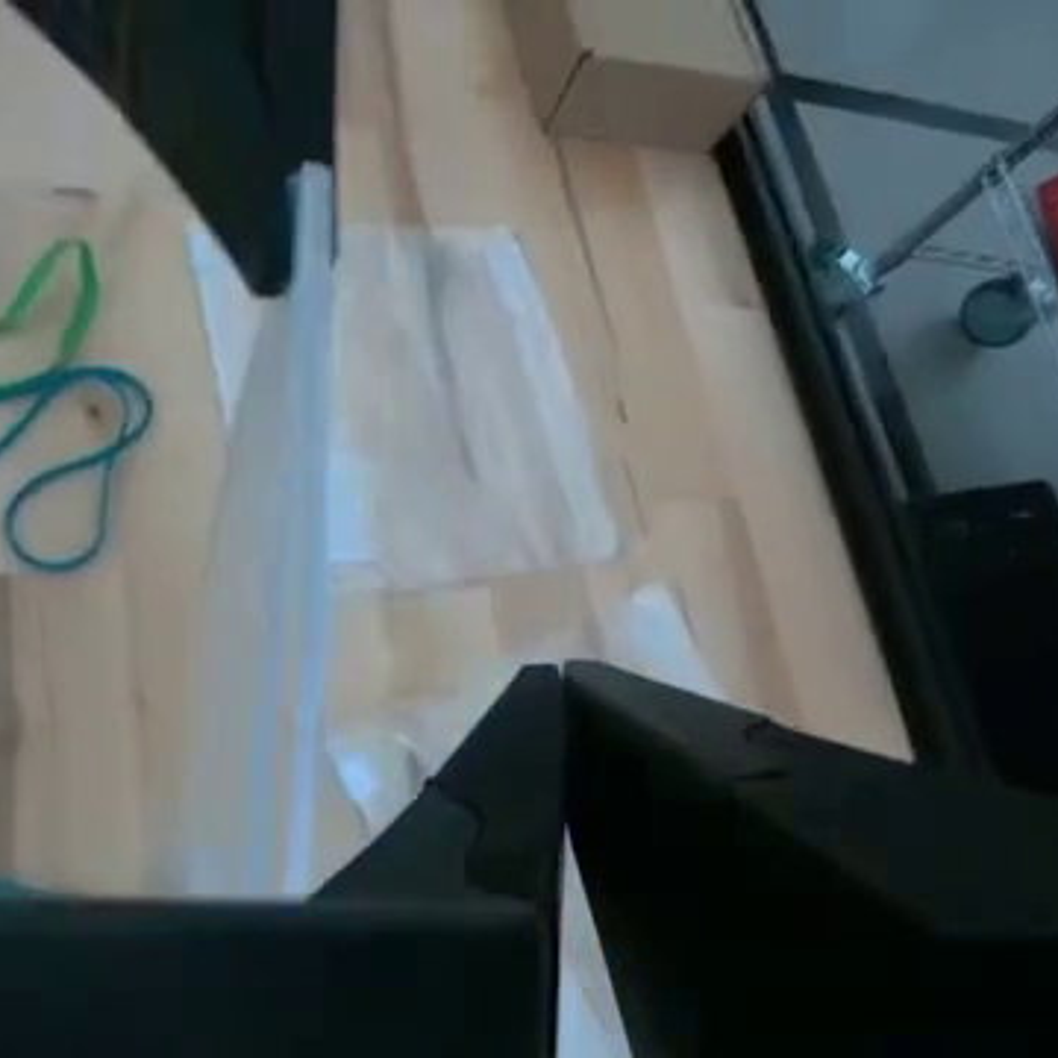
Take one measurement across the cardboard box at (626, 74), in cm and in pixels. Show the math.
Actual size ≈ 11.9 cm
Endpoints: (524, 74), (765, 74)
Size in the image = 765 - 524 = 241 px
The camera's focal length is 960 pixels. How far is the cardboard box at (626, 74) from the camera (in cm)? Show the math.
Distance from the camera = focal length × actual size / size in the image = 960 × 11.9 / 241 = 47.4 cm
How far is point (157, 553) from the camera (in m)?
0.324
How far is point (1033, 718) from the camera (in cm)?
64.8
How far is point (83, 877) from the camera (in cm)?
28.1
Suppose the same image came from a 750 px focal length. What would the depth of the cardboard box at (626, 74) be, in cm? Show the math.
Distance from the camera = focal length × actual size / size in the image = 750 × 11.9 / 241 = 37.0 cm
